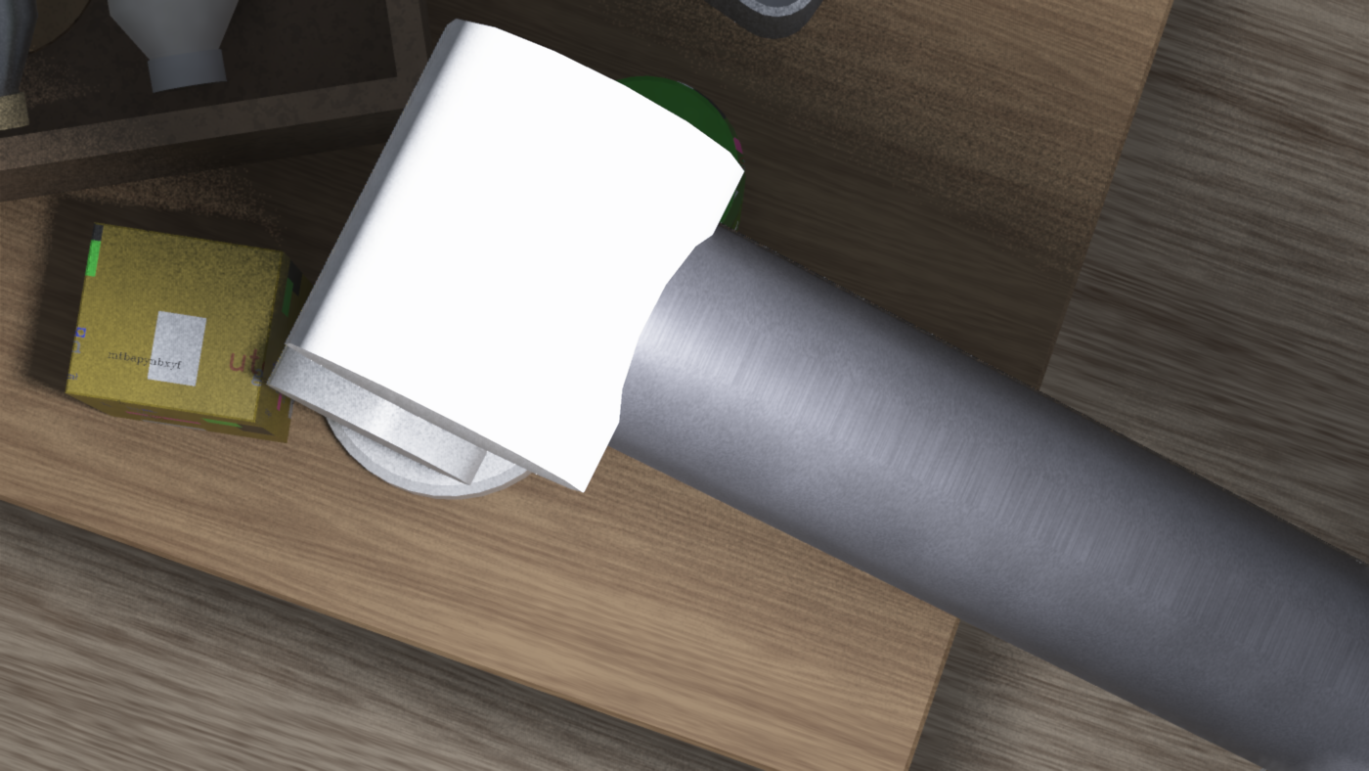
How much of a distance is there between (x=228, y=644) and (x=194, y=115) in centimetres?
75.5

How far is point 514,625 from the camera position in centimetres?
146.0

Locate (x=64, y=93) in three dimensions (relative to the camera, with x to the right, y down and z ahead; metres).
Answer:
(-0.257, -0.121, 1.476)

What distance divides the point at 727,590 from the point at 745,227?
5.92 inches

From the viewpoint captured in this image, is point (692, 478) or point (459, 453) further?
point (459, 453)

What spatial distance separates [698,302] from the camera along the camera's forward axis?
87.4 cm

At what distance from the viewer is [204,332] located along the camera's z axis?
135.5 centimetres

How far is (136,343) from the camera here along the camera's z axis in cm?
135.5

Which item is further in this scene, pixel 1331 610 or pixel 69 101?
pixel 69 101

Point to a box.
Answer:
(185, 332)

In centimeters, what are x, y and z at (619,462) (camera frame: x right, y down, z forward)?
(-2.7, 3.2, 146.6)

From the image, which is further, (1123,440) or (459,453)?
(459,453)

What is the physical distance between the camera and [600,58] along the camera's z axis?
1.481m

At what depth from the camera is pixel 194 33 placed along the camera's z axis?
1.421m

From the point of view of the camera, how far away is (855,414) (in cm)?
89.2

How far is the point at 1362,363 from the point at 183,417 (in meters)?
0.947

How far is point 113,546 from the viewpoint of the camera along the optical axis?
2.112 m

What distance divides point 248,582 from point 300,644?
65.2cm
